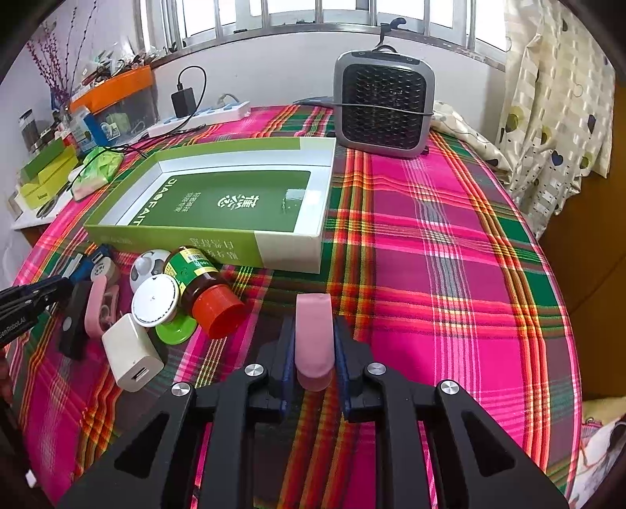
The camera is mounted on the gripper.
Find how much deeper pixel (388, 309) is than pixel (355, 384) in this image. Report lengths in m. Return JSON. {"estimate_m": 0.068}
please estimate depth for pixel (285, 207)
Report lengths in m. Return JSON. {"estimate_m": 0.201}
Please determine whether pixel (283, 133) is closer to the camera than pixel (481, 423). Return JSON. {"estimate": false}
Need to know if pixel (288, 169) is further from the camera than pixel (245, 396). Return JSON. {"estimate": true}
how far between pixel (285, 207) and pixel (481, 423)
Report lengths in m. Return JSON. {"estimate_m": 0.195}
